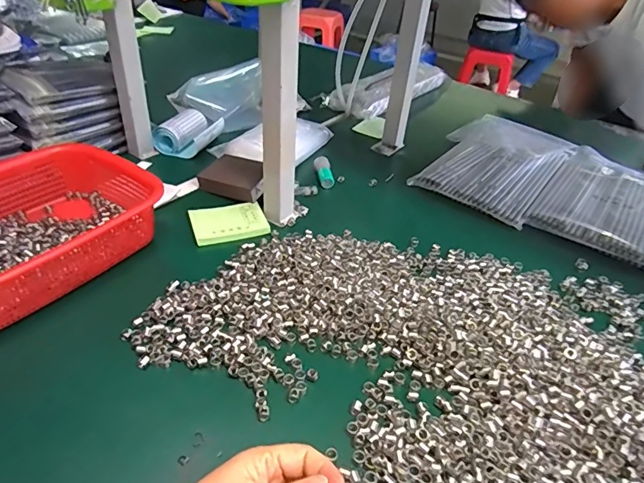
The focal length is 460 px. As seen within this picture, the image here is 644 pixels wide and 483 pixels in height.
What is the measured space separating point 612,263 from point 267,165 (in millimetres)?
483

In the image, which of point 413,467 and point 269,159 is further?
point 269,159

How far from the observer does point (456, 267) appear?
58.2 centimetres

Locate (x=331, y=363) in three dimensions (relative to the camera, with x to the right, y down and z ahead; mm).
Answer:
(9, 120, 452)

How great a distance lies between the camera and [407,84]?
2.634 feet

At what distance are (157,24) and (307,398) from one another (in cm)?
168.1

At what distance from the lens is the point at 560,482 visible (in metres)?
0.364

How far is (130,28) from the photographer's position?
0.671m

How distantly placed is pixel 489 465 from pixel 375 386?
111 millimetres

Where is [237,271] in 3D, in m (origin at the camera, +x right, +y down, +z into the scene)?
(-0.098, 0.035, 0.533)

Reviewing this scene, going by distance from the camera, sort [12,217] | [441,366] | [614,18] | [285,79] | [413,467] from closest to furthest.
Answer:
[413,467] → [441,366] → [285,79] → [12,217] → [614,18]

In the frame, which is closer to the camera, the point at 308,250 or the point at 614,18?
the point at 308,250

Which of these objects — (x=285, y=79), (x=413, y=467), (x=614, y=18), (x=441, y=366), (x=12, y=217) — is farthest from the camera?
(x=614, y=18)

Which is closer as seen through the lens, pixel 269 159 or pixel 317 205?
pixel 269 159

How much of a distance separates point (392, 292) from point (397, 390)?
113 mm

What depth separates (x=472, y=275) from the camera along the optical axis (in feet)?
1.868

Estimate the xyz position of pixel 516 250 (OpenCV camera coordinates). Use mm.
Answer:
(266, 13, 631)

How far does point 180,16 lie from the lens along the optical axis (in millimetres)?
1793

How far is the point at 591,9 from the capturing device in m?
1.210

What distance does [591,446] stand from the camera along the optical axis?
386 mm

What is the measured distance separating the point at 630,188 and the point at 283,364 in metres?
0.674

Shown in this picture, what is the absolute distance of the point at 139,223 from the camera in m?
0.566

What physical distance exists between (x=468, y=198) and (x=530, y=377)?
352 millimetres
